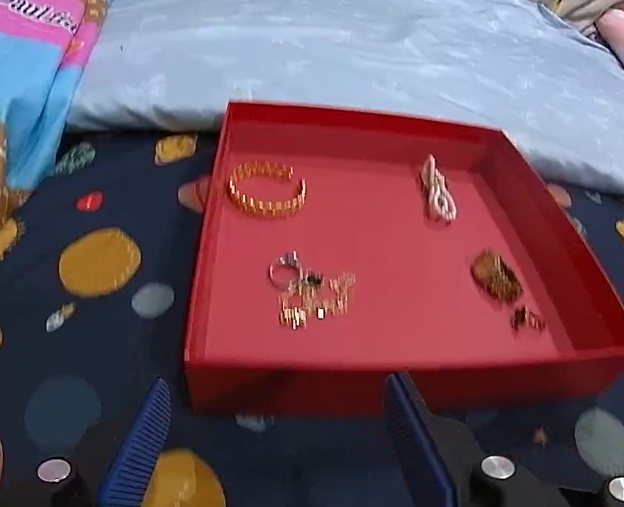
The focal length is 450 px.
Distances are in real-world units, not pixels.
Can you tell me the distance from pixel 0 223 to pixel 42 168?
7.1cm

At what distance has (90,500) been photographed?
0.214 ft

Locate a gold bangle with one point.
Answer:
(267, 189)

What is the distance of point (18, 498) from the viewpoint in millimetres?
59

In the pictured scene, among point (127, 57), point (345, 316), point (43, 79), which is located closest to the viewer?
point (345, 316)

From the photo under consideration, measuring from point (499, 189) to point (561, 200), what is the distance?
0.286 feet

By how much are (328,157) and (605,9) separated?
109.1 centimetres

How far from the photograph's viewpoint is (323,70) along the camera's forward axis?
0.447 metres

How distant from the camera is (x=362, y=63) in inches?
18.94

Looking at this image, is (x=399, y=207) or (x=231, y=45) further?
(x=231, y=45)

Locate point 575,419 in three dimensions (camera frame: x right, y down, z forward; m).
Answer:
(0.155, 0.094, 0.219)

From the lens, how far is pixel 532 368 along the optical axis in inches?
7.49

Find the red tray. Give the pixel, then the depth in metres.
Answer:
[387,324], 0.260 metres

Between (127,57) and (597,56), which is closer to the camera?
(127,57)

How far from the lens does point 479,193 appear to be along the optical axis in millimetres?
378

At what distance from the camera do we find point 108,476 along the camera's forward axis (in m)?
0.071

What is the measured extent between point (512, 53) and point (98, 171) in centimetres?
68.8

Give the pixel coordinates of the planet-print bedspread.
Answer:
(97, 410)

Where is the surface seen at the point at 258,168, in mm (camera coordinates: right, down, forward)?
(-42, -67, 349)

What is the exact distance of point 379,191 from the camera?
354 millimetres
